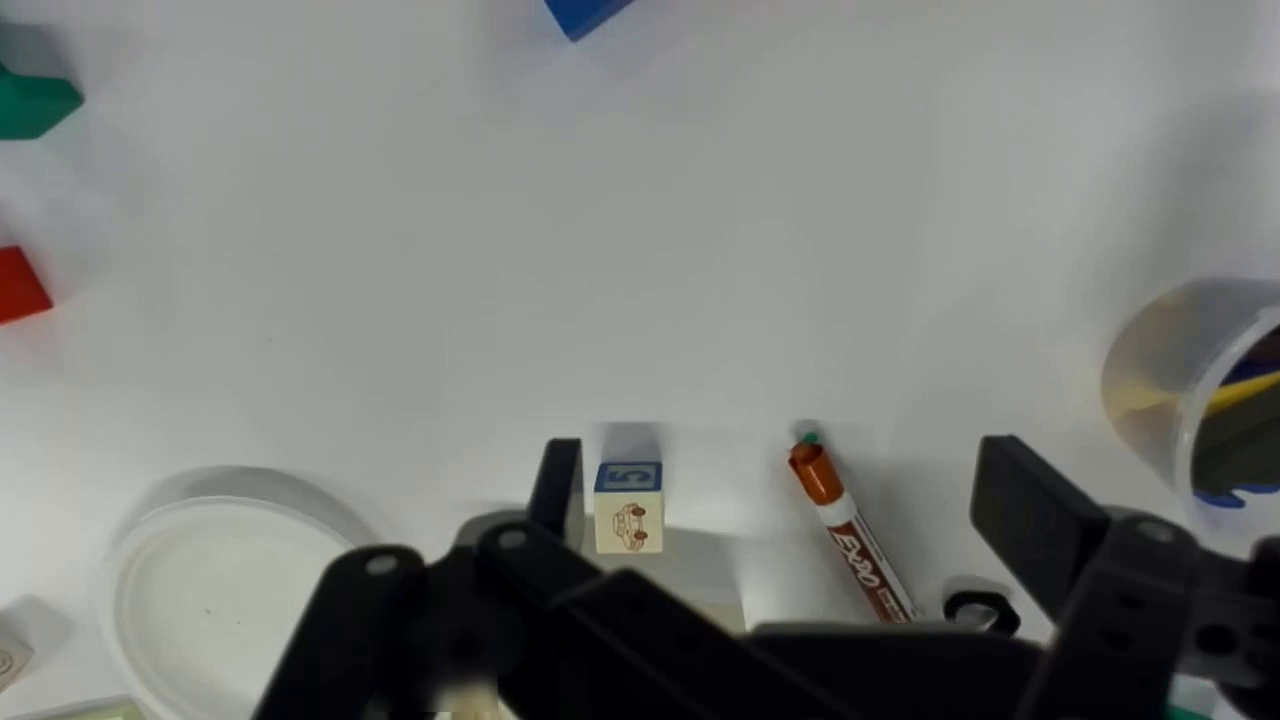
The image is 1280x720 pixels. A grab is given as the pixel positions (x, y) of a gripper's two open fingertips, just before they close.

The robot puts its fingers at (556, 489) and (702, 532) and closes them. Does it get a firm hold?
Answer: Yes

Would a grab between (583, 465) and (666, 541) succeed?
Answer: Yes

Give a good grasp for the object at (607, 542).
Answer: [[578, 495], [686, 497]]

